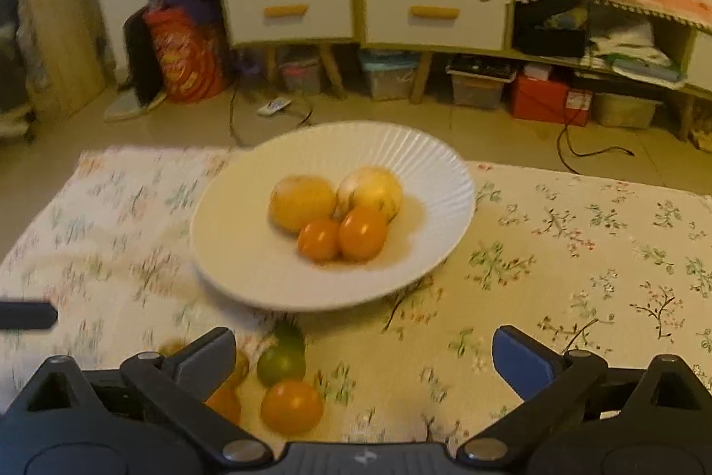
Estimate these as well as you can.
Operator: Would the orange fruit at (x=362, y=230) be too wide to fit between fingers spread 2.4 inches apart? Return JSON.
Robot: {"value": false}
Operator: Does the yellow fruit at (x=301, y=200) have a width larger than 0.9 inches? Return JSON.
Robot: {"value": true}
Operator: Moving the orange fruit at (x=362, y=230) horizontally to reach the white plate at (x=240, y=252): right or left? Return JSON.
Robot: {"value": "left"}
Operator: Which way, left or right, should the flowered cloth at (x=626, y=272) be dragged across the image to reach the white plate at (x=240, y=252)? Return JSON.
Robot: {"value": "left"}
Operator: Up or down in the image: which way must the yellow fruit at (x=301, y=200) move to reach the flowered cloth at (x=626, y=272)? Return JSON.
Robot: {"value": "down"}
